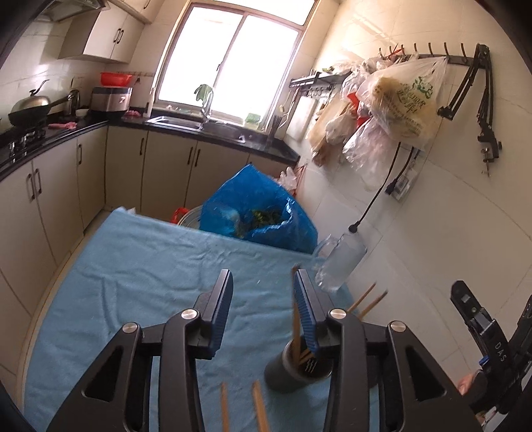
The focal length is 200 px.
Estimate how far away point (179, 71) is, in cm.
141.0
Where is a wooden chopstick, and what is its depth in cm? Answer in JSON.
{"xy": [255, 389], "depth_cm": 24.9}
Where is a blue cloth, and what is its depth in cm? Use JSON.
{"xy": [141, 270], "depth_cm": 35.9}
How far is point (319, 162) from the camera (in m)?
1.03
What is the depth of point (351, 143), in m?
0.62
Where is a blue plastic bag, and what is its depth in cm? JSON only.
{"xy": [228, 212], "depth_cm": 75.8}
